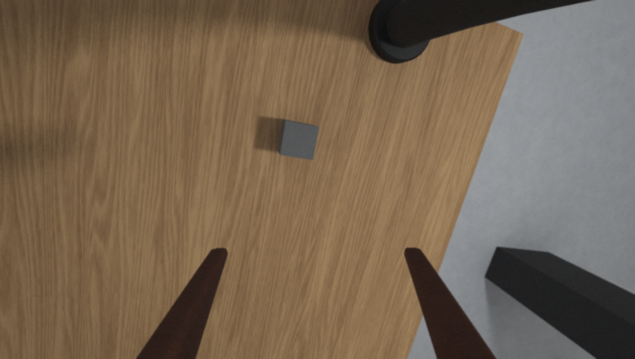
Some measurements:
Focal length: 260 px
Before approaching the surface at (102, 54), the arm must first move 24.4cm to the left and 5.2cm up.
The end effector reaches the surface at (291, 253) with its fingertips after moving 4.0cm to the left, 23.8cm down and 23.0cm forward.
Relative to the end effector, the block at pixel (297, 139) falls on the left.
To be level with the block at pixel (297, 139), the gripper must still advance 23.7cm.
The surface at (195, 123) lies to the gripper's left.
